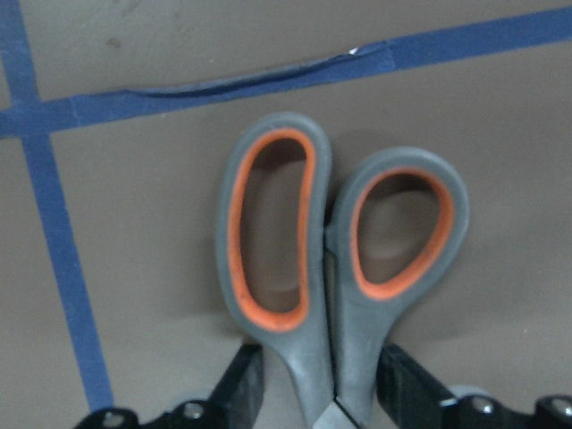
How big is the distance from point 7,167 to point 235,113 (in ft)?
0.260

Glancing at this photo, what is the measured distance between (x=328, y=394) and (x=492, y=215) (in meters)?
0.081

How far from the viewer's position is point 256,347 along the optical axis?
0.147 metres

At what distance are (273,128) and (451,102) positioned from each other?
0.057 m

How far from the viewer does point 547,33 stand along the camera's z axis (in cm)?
12.8

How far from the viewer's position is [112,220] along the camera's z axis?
0.141 m

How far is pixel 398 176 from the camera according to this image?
0.446 ft

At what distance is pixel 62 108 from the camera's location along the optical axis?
135mm

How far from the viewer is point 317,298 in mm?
134

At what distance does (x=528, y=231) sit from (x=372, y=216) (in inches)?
2.04

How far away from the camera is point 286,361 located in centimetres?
13.7

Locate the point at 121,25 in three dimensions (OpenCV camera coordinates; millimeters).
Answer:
(-53, -60, 131)

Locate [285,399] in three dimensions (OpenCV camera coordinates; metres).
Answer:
(-0.001, 0.066, 0.149)

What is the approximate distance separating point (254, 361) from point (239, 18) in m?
0.113

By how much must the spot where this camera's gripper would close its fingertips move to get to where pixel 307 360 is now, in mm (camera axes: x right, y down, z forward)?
(-6, -10, -25)

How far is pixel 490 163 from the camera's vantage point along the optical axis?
0.134 meters

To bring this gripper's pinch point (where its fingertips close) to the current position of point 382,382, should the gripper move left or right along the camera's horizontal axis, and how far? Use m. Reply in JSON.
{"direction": "right", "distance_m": 0.021}

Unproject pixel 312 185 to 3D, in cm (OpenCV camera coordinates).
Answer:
(0.8, -1.0, 13.0)

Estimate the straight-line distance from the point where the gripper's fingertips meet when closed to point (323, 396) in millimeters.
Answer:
22

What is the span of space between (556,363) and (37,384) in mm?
185

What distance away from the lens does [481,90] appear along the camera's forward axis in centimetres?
13.1
